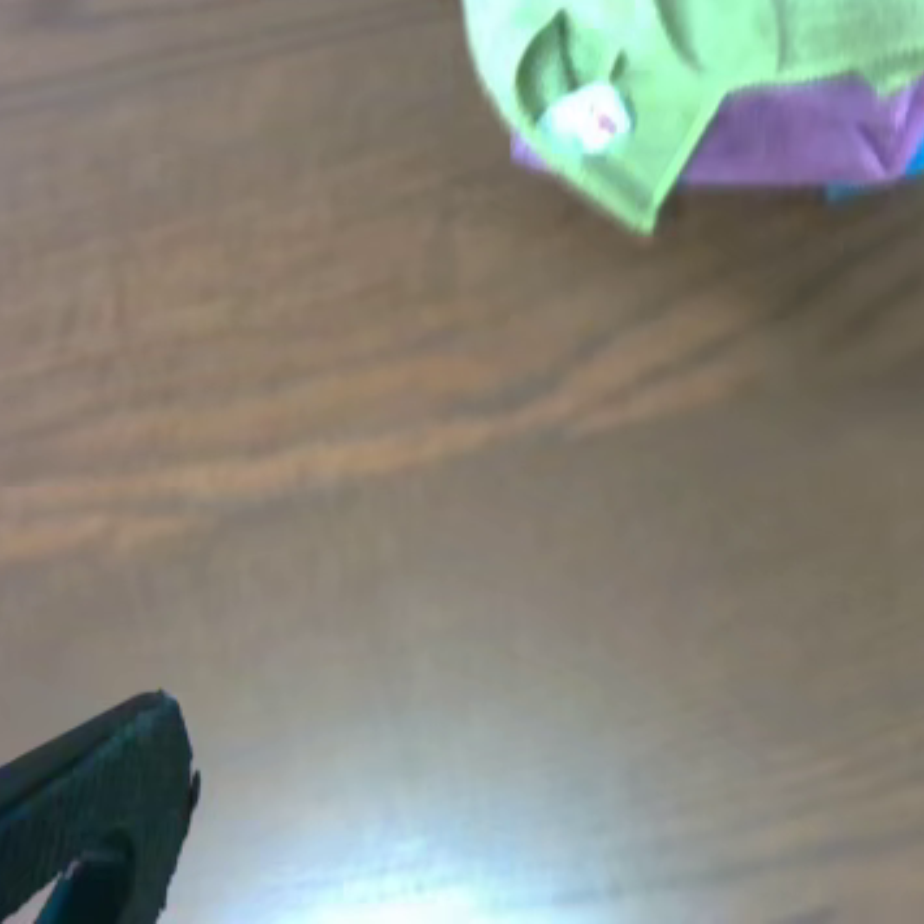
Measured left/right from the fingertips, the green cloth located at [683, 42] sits 3cm to the right.
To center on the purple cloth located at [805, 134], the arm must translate right.
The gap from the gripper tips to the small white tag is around 23cm.
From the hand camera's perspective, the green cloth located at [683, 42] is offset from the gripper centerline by 8cm up.
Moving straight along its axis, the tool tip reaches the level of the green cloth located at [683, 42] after 22cm.
